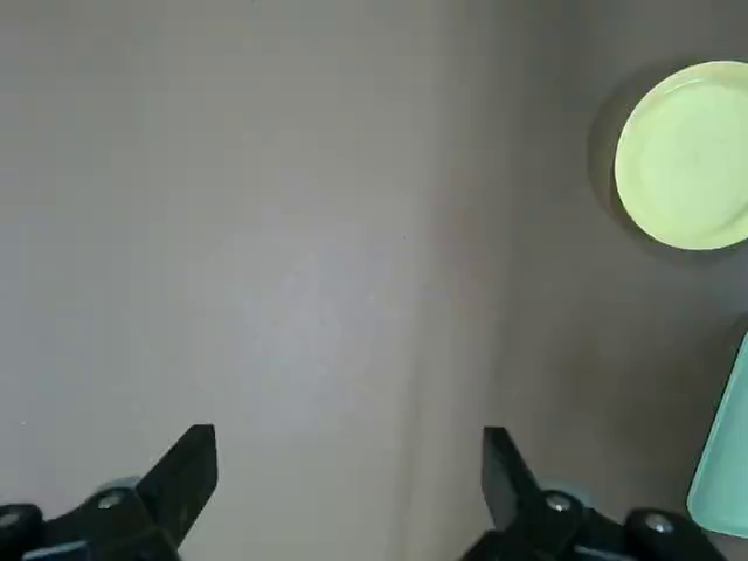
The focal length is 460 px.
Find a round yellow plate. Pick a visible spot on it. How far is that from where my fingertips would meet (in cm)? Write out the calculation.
Where the fingertips would meet: pixel (351, 434), depth ≈ 15.6 cm
Round yellow plate: pixel (681, 154), depth ≈ 47.1 cm
Ahead = object depth − fingertip depth = 47.1 − 15.6 = 31.5 cm
Right of the fingertips ≈ 32.9 cm
Down from the fingertips ≈ -18.9 cm
Distance = √(ahead² + right² + down²) = √(31.5² + 32.9² + (-18.9)²) = 49.3 cm
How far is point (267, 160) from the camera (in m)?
0.503
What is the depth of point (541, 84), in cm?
47.2
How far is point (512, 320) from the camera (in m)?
0.516
